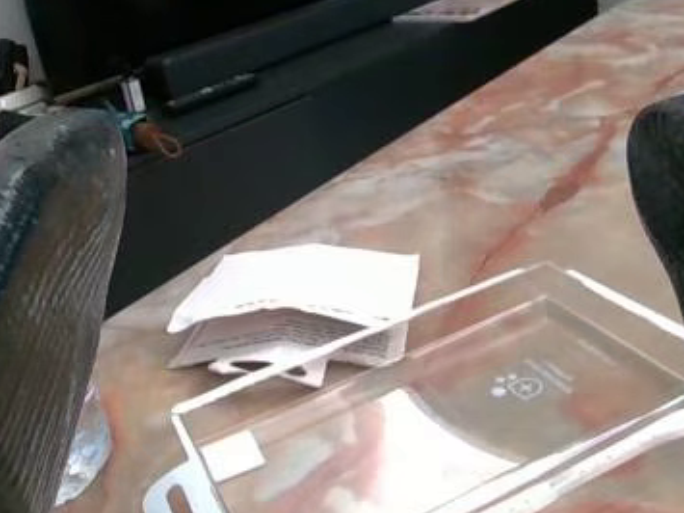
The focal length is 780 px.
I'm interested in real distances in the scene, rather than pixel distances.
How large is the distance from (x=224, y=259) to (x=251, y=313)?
0.081 metres

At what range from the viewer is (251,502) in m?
0.265

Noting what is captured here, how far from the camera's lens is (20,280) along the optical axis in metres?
0.063

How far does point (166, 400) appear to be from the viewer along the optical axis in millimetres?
326

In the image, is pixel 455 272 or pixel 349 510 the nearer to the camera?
pixel 349 510

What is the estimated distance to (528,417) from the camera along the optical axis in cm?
28.5

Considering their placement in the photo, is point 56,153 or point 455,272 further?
point 455,272

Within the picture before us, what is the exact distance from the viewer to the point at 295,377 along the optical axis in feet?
1.043

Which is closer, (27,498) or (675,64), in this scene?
(27,498)

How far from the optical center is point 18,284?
6.3 centimetres

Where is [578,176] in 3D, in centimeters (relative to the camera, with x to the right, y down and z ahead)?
(13.5, -4.7, 45.8)

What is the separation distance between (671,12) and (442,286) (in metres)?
0.536

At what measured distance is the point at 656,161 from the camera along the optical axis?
9.8cm

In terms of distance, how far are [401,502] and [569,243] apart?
0.598 feet

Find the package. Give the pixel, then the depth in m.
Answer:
(440, 427), 0.287 m

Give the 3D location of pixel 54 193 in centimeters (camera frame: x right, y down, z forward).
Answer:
(-2.7, -0.6, 7.1)

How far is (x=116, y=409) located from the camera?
0.327 meters

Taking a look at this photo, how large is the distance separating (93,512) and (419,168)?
307 millimetres
